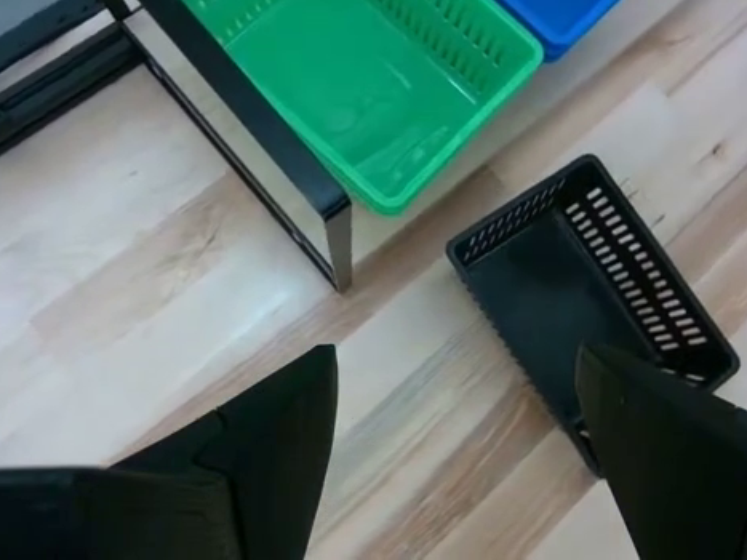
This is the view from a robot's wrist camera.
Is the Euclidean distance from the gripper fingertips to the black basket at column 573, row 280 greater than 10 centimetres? yes
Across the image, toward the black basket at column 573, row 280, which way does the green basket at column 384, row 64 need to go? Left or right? right
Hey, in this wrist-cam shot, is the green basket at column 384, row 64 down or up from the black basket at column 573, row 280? up
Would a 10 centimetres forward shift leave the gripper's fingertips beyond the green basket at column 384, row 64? no
